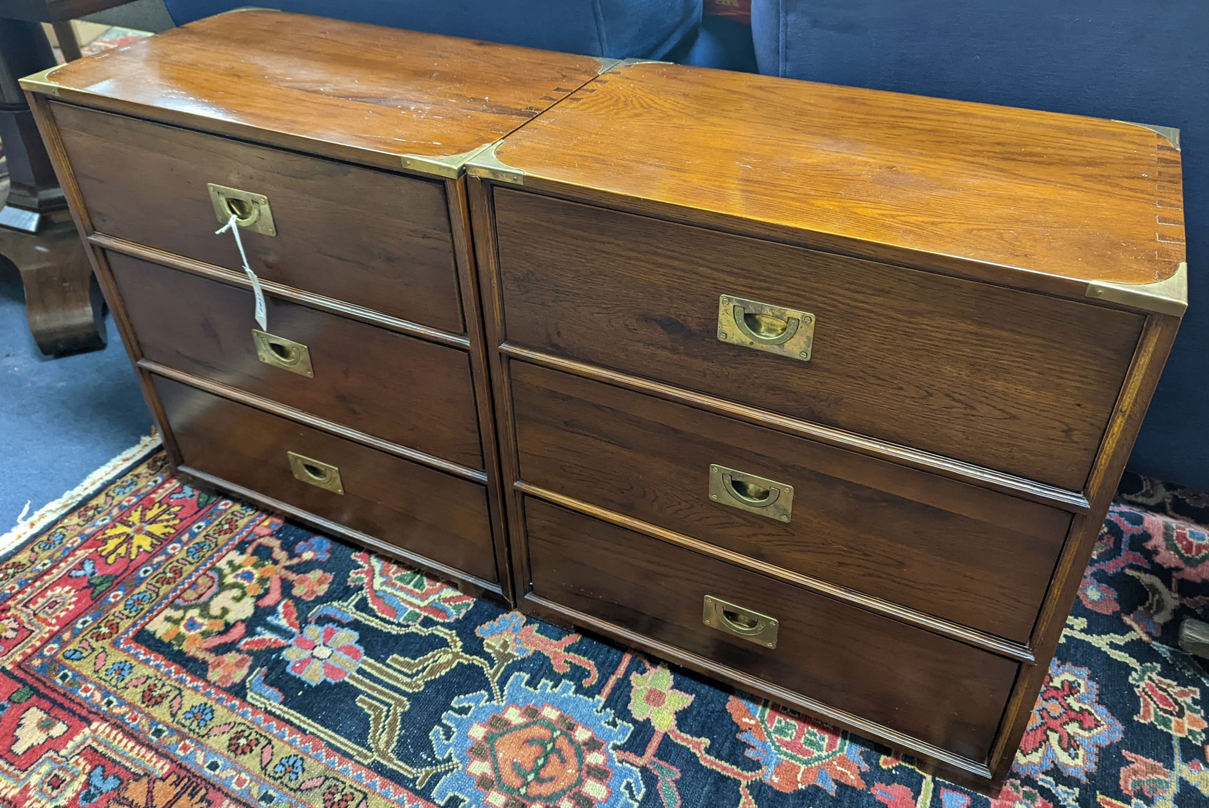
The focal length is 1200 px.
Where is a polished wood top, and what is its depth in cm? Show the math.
Location: (868, 174)
Edge pixels: (501, 145), (1178, 213)
Apparent size = √((1178 − 501)² + (213 − 145)²) = 680 px
Real size ≈ 63.6 cm
Distance from the camera = focal length × real size / apparent size = 1200 × 63.6 / 680 = 112.2 cm
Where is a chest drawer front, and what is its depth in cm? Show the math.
Location: (857, 348)
Edge pixels: (499, 261), (1114, 401)
Apparent size = √((1114 − 499)² + (401 − 261)²) = 631 px
Real size ≈ 56.9 cm
Distance from the camera = focal length × real size / apparent size = 1200 × 56.9 / 631 = 108.2 cm
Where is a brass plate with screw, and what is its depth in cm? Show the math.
Location: (765, 327)
Edge pixels: (718, 313), (814, 340)
Apparent size = √((814 − 718)² + (340 − 313)²) = 100 px
Real size ≈ 9.1 cm
Distance from the camera = focal length × real size / apparent size = 1200 × 9.1 / 100 = 109.2 cm
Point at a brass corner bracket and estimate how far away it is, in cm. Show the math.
Location: (1147, 293)
Edge pixels: (1087, 293), (1187, 293)
Apparent size = 1187 − 1087 = 100 px
Real size ≈ 7.9 cm
Distance from the camera = focal length × real size / apparent size = 1200 × 7.9 / 100 = 94.8 cm
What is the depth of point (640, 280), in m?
1.14
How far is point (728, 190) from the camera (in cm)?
109.2
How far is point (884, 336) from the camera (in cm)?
106.7
